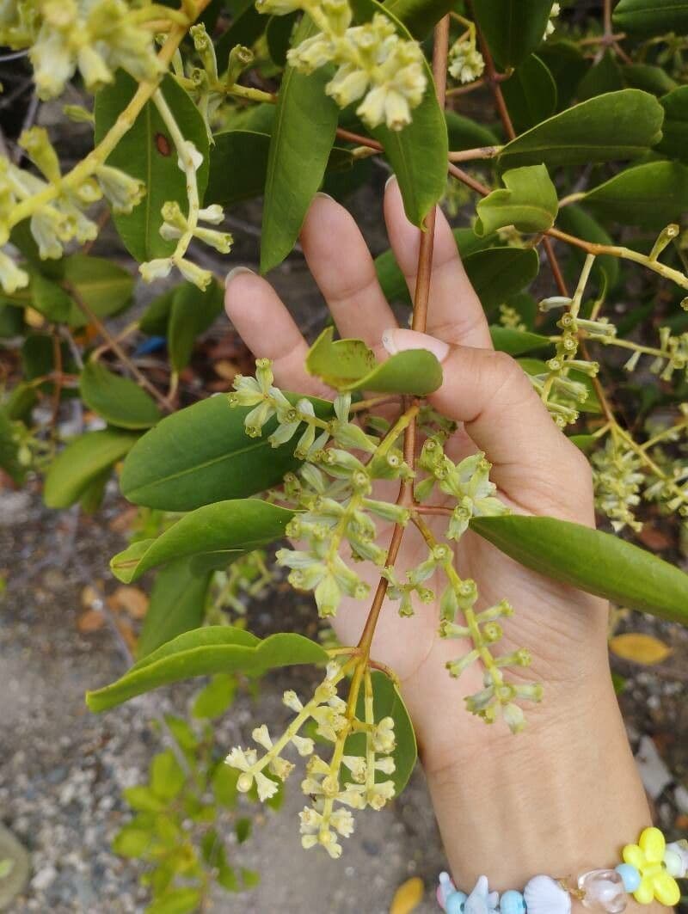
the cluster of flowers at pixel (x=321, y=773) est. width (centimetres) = 4.4
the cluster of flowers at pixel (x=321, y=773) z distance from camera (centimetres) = 29.3
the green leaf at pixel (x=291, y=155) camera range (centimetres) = 30.9
